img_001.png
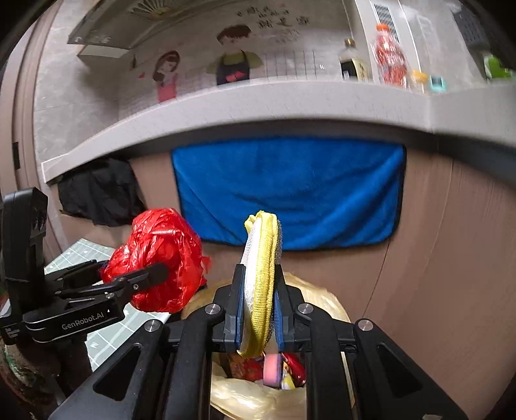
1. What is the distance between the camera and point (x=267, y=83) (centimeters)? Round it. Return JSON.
{"value_cm": 21}
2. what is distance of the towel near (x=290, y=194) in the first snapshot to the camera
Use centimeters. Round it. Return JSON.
{"value_cm": 28}
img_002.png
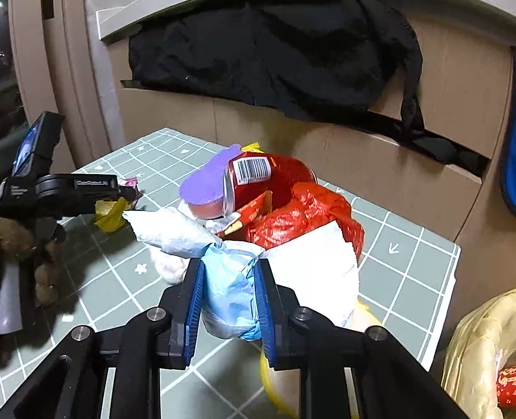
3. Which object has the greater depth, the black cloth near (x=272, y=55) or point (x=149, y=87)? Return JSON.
{"value": "point (x=149, y=87)"}
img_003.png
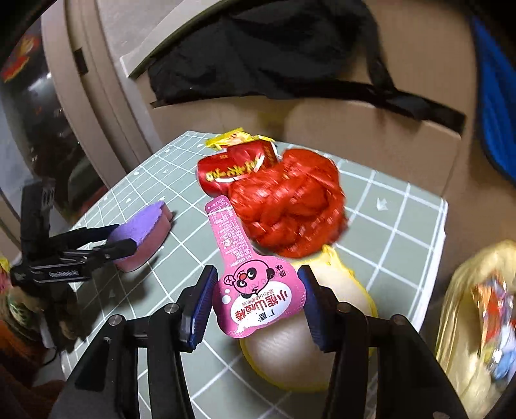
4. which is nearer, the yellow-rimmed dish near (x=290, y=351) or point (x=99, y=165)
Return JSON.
{"value": "yellow-rimmed dish near (x=290, y=351)"}
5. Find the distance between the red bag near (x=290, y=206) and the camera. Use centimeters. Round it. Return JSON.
{"value_cm": 16}
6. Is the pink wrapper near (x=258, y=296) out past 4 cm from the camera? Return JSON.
{"value": true}
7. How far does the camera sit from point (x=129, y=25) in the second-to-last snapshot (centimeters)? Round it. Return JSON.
{"value_cm": 44}
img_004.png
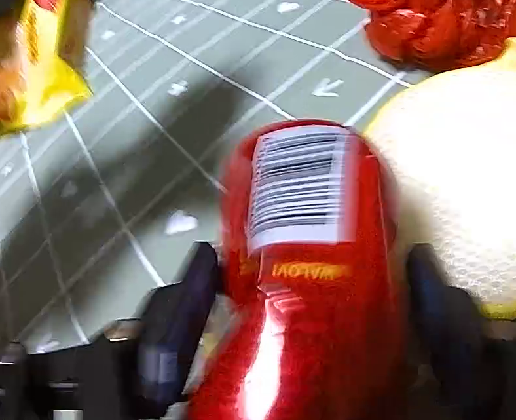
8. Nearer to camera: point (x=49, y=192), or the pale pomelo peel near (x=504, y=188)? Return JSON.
{"value": "pale pomelo peel near (x=504, y=188)"}
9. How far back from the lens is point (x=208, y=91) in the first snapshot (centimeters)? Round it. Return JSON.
{"value_cm": 23}
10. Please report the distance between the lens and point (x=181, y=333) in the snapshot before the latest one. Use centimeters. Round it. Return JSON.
{"value_cm": 7}
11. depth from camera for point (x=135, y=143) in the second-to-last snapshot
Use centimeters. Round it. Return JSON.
{"value_cm": 69}
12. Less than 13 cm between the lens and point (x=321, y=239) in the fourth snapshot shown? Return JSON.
{"value": true}
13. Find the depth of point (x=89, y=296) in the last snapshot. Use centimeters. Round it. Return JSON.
{"value_cm": 19}
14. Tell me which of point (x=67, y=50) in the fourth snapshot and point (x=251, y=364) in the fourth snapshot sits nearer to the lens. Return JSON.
{"value": "point (x=251, y=364) in the fourth snapshot"}
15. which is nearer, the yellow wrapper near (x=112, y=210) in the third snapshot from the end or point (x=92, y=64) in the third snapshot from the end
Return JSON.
{"value": "yellow wrapper near (x=112, y=210) in the third snapshot from the end"}
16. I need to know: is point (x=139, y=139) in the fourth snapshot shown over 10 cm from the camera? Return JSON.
{"value": true}
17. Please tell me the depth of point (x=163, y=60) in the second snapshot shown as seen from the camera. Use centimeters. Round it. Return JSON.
{"value_cm": 43}
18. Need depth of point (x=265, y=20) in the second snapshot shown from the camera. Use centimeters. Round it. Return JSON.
{"value_cm": 27}
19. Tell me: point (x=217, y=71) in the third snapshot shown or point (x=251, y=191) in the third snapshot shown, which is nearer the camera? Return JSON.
{"value": "point (x=251, y=191) in the third snapshot shown"}
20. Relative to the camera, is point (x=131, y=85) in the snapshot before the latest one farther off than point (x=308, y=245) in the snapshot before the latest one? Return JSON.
{"value": true}
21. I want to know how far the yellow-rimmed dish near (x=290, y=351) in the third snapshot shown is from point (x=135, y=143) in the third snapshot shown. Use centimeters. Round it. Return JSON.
{"value_cm": 89}
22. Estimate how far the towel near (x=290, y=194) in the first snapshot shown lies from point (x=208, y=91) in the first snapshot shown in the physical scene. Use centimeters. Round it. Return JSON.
{"value_cm": 19}
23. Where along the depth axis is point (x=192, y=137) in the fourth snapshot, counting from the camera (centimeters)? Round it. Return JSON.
{"value_cm": 22}
